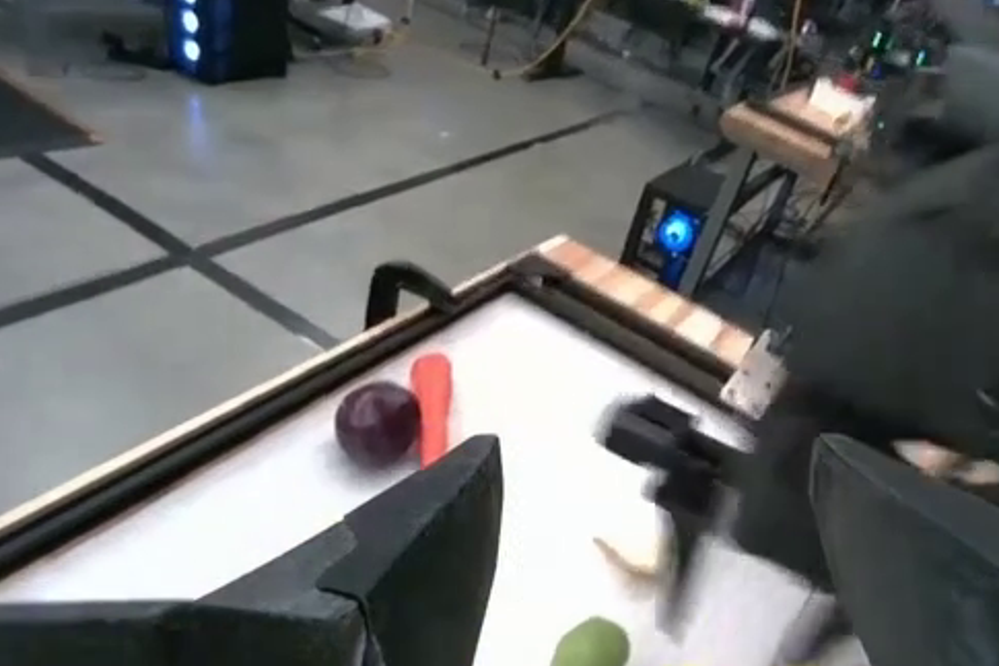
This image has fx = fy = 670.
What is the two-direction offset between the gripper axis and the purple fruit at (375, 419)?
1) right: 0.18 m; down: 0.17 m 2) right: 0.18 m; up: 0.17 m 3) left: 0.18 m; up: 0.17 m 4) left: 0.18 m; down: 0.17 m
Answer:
4
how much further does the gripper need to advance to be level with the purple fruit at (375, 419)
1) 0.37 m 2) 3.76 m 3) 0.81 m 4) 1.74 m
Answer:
1
